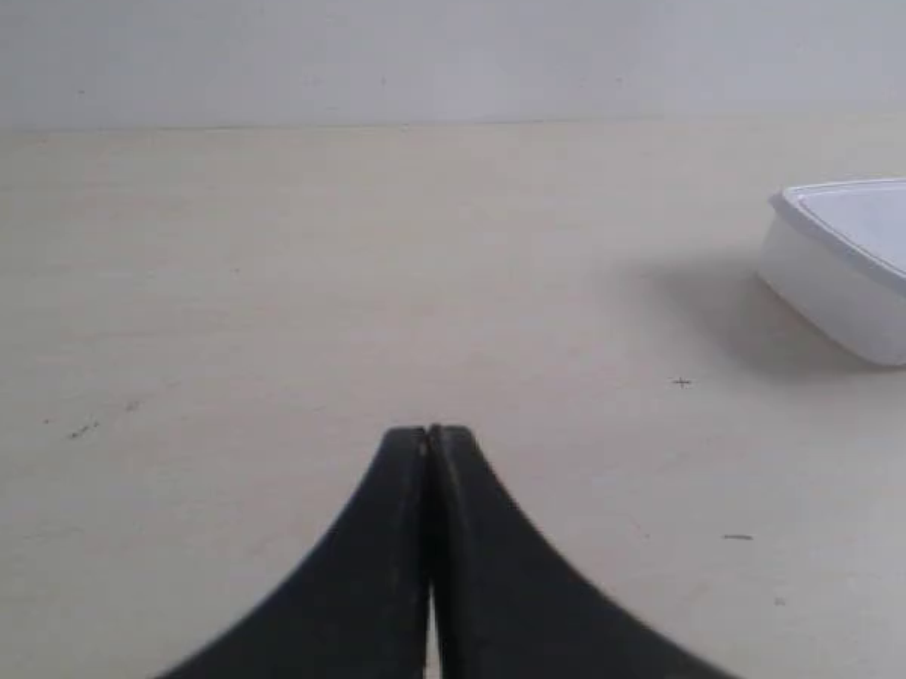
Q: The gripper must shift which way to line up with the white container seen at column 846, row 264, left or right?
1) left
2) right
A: 2
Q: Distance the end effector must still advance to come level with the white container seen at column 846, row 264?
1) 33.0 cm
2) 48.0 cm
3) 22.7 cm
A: 1
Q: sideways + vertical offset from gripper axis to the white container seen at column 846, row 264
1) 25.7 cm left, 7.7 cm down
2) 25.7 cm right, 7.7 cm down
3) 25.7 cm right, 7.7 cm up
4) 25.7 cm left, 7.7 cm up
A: 2
